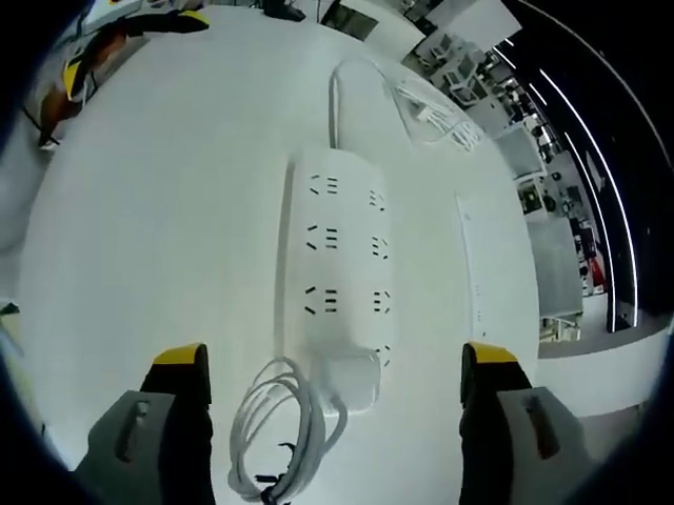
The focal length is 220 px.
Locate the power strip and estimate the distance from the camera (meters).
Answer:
(339, 258), 0.158 meters

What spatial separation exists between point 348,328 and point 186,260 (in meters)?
0.129

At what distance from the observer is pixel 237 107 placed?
0.185m

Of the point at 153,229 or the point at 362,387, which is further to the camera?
the point at 153,229

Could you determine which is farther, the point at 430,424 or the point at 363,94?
the point at 363,94

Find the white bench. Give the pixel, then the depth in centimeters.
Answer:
(158,210), 13.6 centimeters

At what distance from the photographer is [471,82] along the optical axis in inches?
67.07

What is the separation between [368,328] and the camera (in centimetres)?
15.5

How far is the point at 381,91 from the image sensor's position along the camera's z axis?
1.040 ft

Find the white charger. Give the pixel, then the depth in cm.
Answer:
[352, 381], 9.1 cm

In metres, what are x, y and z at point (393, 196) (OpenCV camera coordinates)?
(0.067, -0.064, 0.249)

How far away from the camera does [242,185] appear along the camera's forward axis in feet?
0.566

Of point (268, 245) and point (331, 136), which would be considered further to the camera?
point (331, 136)

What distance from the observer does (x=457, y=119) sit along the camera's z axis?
1.118 ft

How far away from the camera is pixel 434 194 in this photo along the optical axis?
0.968ft

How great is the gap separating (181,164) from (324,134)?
155 millimetres

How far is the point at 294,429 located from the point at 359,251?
16.6 cm

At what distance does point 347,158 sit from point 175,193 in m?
0.155

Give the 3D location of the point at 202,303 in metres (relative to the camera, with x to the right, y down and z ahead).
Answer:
(-0.099, 0.039, 0.141)

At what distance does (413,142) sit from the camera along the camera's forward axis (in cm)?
30.8
